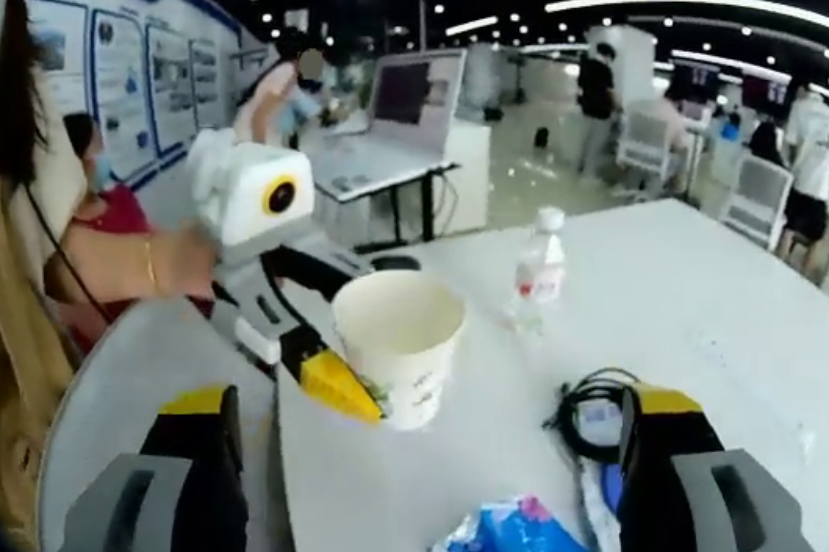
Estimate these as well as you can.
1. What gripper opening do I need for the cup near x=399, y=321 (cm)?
5.8 centimetres
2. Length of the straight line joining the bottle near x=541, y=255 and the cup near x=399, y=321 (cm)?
24.8 centimetres
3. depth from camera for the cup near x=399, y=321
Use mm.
176 millimetres
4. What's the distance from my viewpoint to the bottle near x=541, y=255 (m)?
0.373 metres
